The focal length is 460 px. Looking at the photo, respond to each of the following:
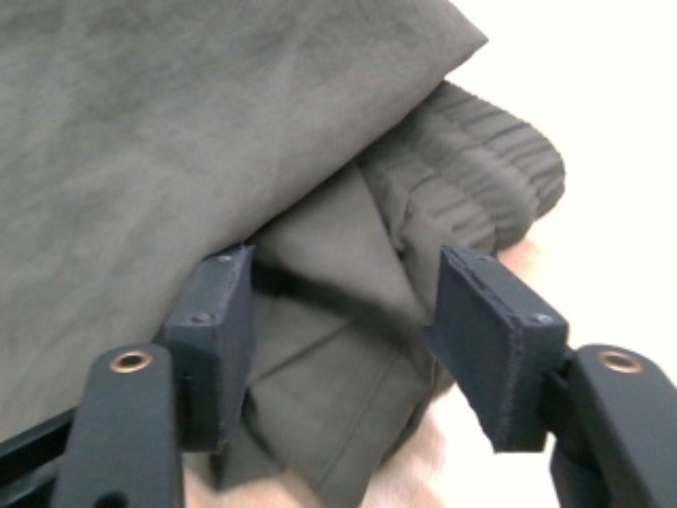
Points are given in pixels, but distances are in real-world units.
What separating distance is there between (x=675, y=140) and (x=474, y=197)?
4.35 inches

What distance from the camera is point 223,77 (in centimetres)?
12.5

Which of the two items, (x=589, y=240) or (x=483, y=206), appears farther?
(x=589, y=240)

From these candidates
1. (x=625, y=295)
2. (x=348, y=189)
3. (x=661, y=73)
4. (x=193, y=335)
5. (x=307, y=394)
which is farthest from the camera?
(x=661, y=73)

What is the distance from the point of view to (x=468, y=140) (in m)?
0.14

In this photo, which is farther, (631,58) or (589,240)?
(631,58)

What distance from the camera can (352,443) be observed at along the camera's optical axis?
9.6cm

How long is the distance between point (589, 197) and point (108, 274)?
0.16 metres

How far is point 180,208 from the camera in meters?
0.11

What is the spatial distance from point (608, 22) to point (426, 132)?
0.520ft

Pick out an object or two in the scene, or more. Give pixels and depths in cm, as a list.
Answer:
- ribbed cuff [485, 176]: 13.2 cm

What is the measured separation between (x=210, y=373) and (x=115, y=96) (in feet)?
0.33

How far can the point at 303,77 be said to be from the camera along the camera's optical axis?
0.401 ft

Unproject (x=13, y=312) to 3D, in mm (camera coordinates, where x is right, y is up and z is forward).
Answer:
(-98, -18, 131)

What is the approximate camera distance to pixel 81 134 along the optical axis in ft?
0.43

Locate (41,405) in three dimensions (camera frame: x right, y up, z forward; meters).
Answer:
(-0.081, -0.041, 0.120)

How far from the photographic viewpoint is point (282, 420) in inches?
3.88

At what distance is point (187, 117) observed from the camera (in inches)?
4.90
